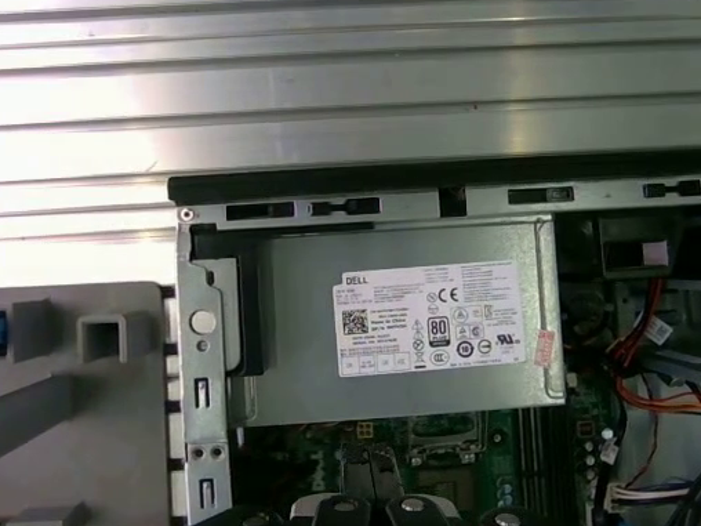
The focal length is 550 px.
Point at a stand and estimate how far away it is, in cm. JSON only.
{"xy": [20, 409], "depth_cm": 30.5}
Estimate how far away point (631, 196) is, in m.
0.22
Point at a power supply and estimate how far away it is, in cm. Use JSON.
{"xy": [405, 333], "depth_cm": 22.3}
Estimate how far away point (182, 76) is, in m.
0.38
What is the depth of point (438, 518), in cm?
10.7
